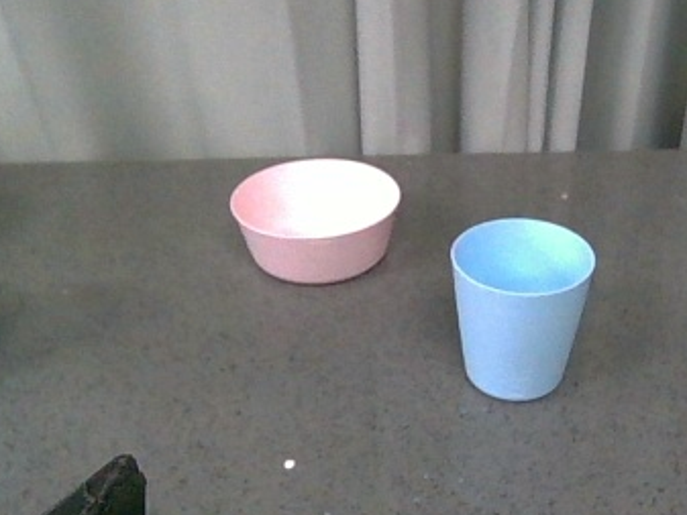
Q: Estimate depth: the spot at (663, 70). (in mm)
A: 721 mm.
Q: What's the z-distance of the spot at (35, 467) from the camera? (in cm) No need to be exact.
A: 43 cm.
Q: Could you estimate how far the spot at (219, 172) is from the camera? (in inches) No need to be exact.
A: 29 in.
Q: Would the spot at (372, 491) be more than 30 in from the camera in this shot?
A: Nope.
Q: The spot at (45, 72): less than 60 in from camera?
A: Yep.
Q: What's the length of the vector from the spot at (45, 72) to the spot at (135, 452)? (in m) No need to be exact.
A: 0.42 m.
